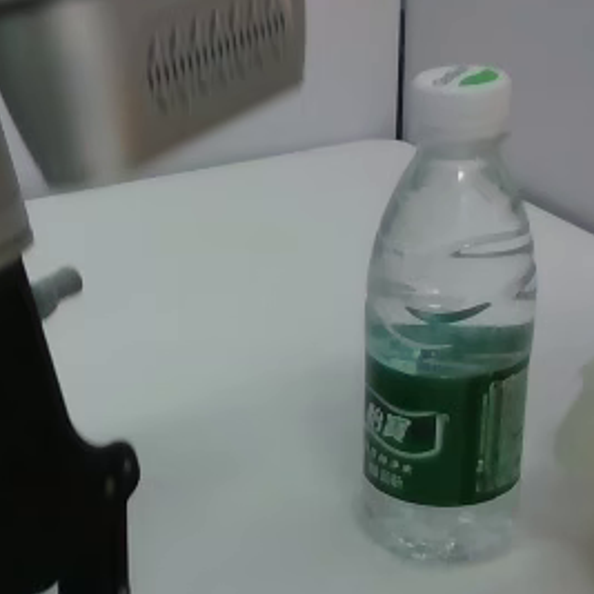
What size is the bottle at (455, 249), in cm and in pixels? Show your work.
Real size ≈ 17.9 cm
Opposite edges: (428, 558), (472, 64)
Apparent size = √((472 − 428)² + (558 − 64)²) = 496 px
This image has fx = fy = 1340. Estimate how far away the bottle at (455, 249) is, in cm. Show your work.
Depth = focal length × real size / apparent size = 1340 × 17.9 / 496 = 48.4 cm
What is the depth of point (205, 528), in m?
0.55
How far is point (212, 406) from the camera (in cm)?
64.0
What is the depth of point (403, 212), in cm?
46.3
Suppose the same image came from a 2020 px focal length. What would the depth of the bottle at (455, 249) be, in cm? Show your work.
Depth = focal length × real size / apparent size = 2020 × 17.9 / 496 = 72.9 cm
